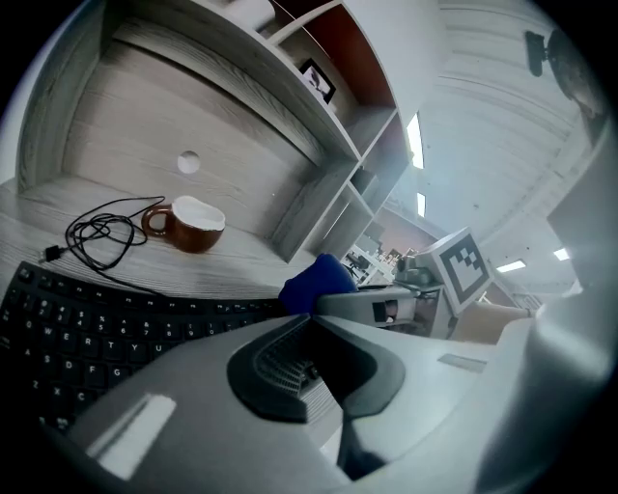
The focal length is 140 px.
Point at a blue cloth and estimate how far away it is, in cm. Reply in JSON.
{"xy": [324, 277], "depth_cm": 17.5}
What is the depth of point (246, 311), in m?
0.157
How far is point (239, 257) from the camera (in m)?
0.292
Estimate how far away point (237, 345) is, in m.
0.061
